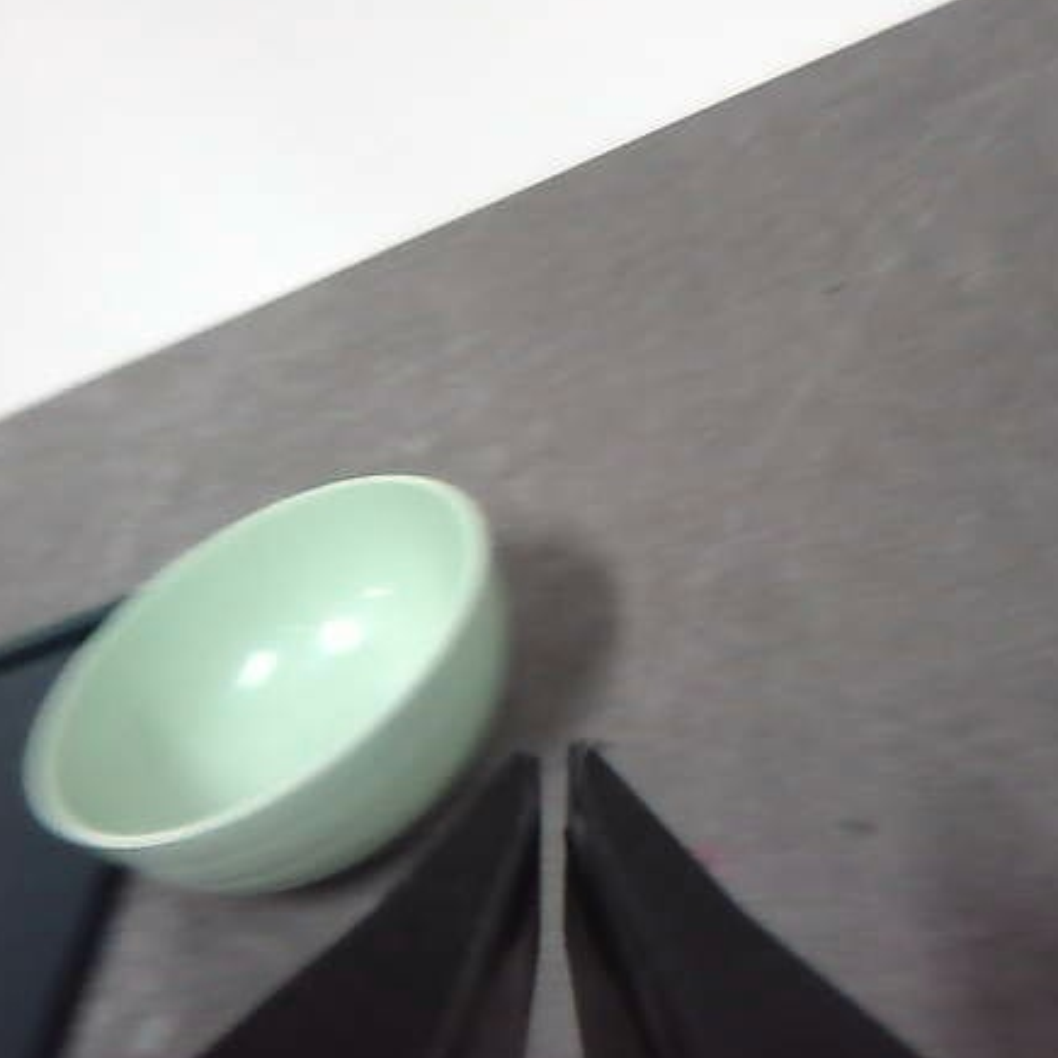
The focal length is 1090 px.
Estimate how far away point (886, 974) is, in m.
0.215
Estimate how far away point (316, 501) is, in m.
0.355
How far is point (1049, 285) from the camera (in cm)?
37.2
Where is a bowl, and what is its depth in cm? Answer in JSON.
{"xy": [294, 687], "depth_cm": 36.9}
